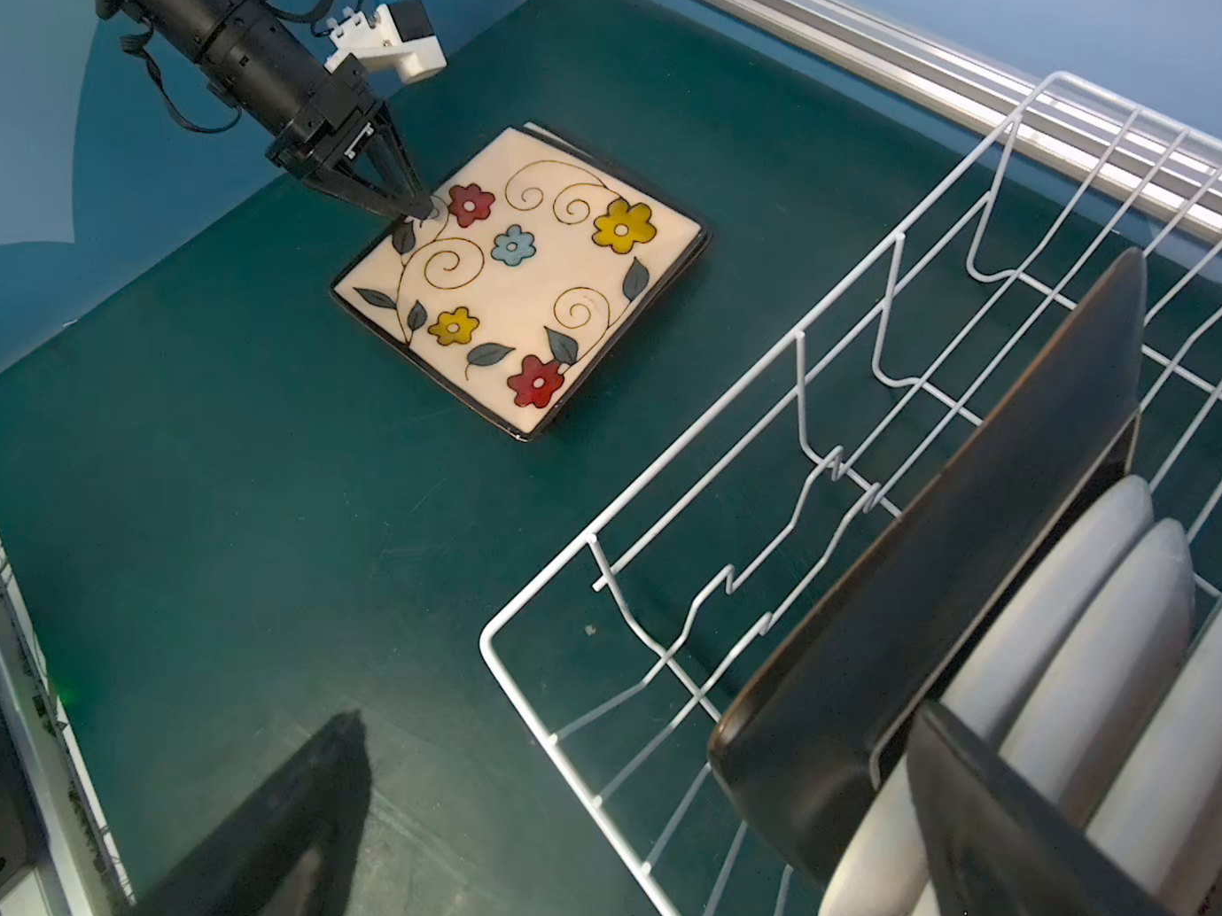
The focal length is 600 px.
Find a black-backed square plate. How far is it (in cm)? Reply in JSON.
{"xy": [967, 574], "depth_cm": 16.3}
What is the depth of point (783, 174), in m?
0.497
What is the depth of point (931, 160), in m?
0.485
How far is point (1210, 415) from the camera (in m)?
0.363
